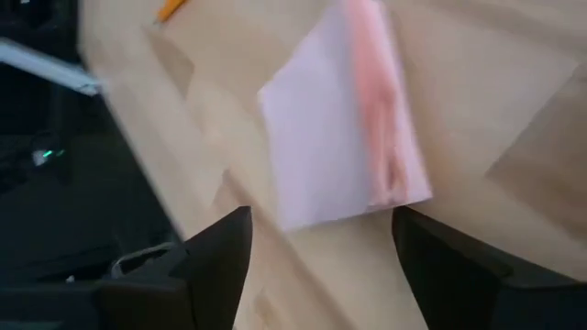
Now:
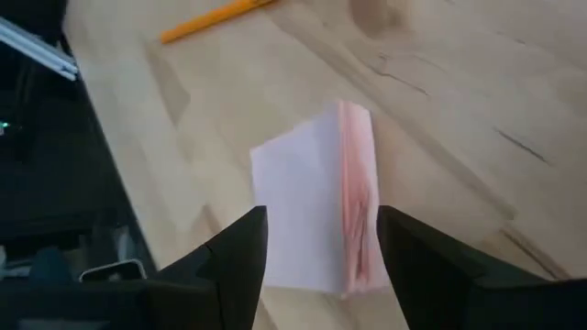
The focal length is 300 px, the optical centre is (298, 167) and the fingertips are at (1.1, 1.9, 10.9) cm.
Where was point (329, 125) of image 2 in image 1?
[338, 27]
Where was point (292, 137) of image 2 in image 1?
[300, 59]
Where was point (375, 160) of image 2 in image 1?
[398, 56]
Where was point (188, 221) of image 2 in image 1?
[212, 191]
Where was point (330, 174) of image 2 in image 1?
[350, 86]
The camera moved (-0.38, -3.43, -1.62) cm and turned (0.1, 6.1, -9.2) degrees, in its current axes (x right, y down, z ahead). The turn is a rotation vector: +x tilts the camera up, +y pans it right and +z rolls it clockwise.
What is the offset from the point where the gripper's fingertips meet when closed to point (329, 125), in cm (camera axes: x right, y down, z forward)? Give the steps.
In image 1: (338, 27)
Lens distortion: small
With the camera's turn undone = (338, 27) rotated by (-0.1, -6.1, 9.2) degrees = (327, 35)
Shift in y = 35 − 125 = -90 px
Pixels from centre = 35 − 167 = -132 px
Depth = (focal length × move down − pixels from centre × move ahead) ÷ shift = (300 × (-3.43) − (-132) × (-1.62)) ÷ (-90) = (-1029 − 213.84) ÷ (-90) = -1242.84 ÷ (-90) = 13.8 cm
Right of the camera = (x − centre x) × depth ÷ focal length = (329 − 298) × 13.8 ÷ 300 = 1.4 cm
Down from the camera = (y − centre y) × depth ÷ focal length = (125 − 167) × 13.8 ÷ 300 = -1.9 cm
From the fingertips = (right, down, depth) − fingertips = (1.4, -1.9, 13.8) − (1.1, 1.9, 10.9) = (0.3, -3.8, 2.9) cm
Is that point where the fingertips would close? no
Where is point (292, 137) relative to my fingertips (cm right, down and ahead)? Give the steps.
In image 1: (300, 59)
Lens distortion: small
With the camera's turn undone = (300, 59) rotated by (-0.1, -6.1, 9.2) degrees = (285, 59)
Shift in y = 59 − 137 = -78 px
Pixels from centre = 59 − 167 = -108 px
Depth = (focal length × move down − pixels from centre × move ahead) ÷ shift = (300 × (-3.43) − (-108) × (-1.62)) ÷ (-78) = (-1029 − 174.96) ÷ (-78) = -1203.96 ÷ (-78) = 15.4 cm
Right of the camera = (x − centre x) × depth ÷ focal length = (292 − 298) × 15.4 ÷ 300 = -0.3 cm
Down from the camera = (y − centre y) × depth ÷ focal length = (137 − 167) × 15.4 ÷ 300 = -1.5 cm
From the fingertips = (right, down, depth) − fingertips = (-0.3, -1.5, 15.4) − (1.1, 1.9, 10.9) = (-1.4, -3.4, 4.5) cm
Is that point where the fingertips would close? no
